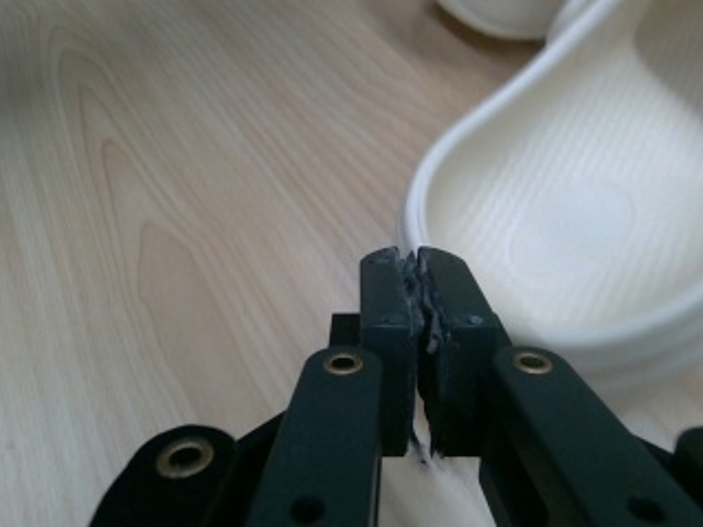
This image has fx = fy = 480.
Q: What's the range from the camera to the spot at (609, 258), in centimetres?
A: 14.0 centimetres
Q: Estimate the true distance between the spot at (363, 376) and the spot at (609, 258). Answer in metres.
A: 0.105 metres
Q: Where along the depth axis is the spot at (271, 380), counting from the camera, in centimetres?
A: 15.0 centimetres
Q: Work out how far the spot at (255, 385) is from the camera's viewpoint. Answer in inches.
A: 5.9 inches
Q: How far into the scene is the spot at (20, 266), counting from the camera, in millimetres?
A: 188 millimetres
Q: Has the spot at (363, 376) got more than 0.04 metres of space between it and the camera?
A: Yes
